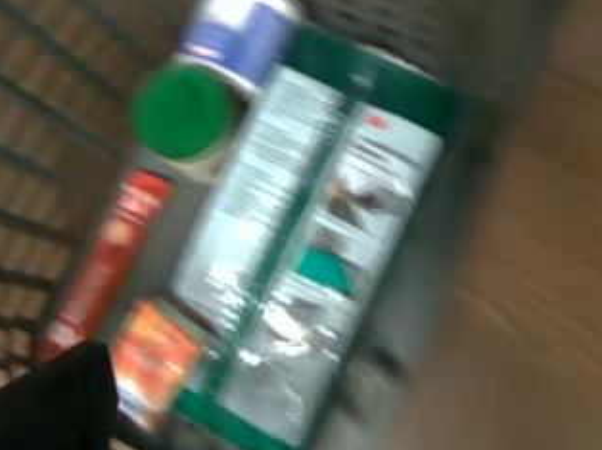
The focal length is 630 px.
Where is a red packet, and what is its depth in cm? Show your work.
Position in the image: (156, 355)
Edge pixels: (116, 346), (181, 386)
Apparent size = √((181 - 116)² + (386 - 346)²) = 76 px
Actual size ≈ 5.3 cm
Distance from the camera = focal length × actual size / apparent size = 630 × 5.3 / 76 = 43.9 cm
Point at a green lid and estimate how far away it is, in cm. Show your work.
Position in the image: (181, 108)
Edge pixels: (133, 112), (232, 112)
Apparent size = 232 - 133 = 99 px
Actual size ≈ 7.0 cm
Distance from the camera = focal length × actual size / apparent size = 630 × 7.0 / 99 = 44.5 cm
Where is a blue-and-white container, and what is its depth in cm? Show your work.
Position in the image: (244, 22)
Edge pixels: (195, 6), (284, 53)
Apparent size = √((284 - 195)² + (53 - 6)²) = 101 px
Actual size ≈ 7.5 cm
Distance from the camera = focal length × actual size / apparent size = 630 × 7.5 / 101 = 46.8 cm
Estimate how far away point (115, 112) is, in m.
0.469
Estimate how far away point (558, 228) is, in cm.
50.7
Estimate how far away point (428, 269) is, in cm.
24.5
